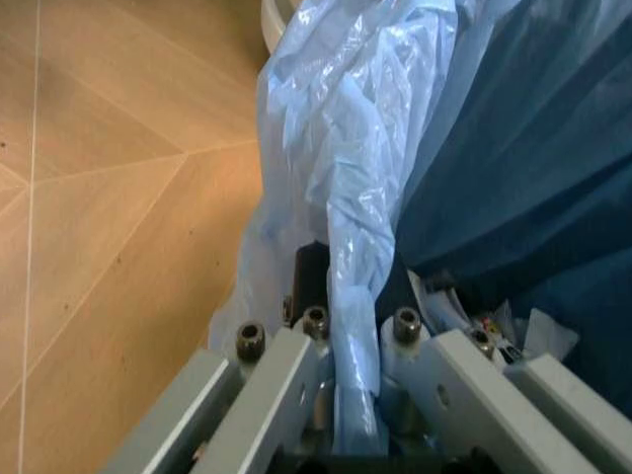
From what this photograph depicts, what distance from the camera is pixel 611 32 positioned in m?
0.152

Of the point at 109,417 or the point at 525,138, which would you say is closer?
the point at 525,138

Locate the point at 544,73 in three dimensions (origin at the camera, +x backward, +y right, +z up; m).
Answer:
(-0.167, 0.119, 0.064)

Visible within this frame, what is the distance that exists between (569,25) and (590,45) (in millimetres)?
12

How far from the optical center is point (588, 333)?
203 mm

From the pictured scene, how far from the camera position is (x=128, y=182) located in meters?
0.450

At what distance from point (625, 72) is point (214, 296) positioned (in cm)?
39.4

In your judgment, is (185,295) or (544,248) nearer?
(544,248)

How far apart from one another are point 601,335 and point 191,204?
44.1cm

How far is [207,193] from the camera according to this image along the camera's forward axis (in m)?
0.465

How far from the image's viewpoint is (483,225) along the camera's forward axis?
217 millimetres

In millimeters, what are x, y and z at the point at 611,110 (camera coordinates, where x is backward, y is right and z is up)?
(-163, 149, 48)

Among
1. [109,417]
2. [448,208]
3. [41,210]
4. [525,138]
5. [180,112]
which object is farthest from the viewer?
[180,112]

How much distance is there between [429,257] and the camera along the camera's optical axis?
0.808 feet

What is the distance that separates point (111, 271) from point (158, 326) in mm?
82

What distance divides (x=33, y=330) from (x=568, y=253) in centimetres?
50.4

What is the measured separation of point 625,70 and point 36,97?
2.143ft

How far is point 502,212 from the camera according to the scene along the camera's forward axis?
20.8cm

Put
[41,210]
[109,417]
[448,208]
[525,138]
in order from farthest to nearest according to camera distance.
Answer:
[41,210] > [109,417] > [448,208] > [525,138]

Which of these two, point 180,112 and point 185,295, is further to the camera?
point 180,112

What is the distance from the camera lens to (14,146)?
1.445ft

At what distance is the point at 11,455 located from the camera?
315 mm

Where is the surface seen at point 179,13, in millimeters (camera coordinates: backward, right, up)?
(-602, -253, 312)
